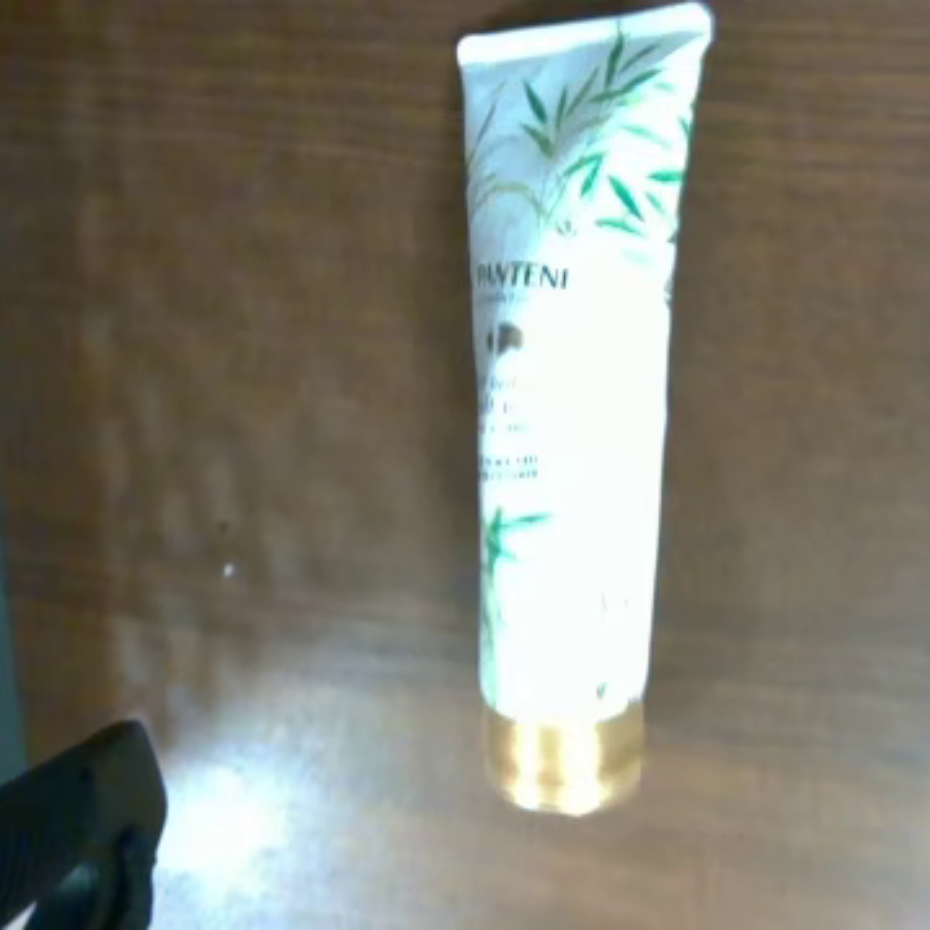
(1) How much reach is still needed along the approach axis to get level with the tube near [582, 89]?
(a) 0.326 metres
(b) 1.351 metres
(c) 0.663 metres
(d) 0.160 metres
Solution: d
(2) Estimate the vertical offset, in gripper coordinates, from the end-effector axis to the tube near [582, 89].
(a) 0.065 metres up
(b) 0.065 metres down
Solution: a
